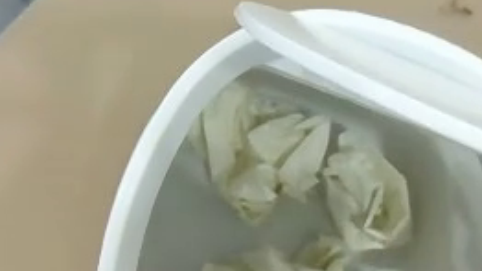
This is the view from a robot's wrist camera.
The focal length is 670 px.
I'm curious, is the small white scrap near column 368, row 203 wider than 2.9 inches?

No.

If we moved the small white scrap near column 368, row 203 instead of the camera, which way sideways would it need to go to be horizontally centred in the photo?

Left.

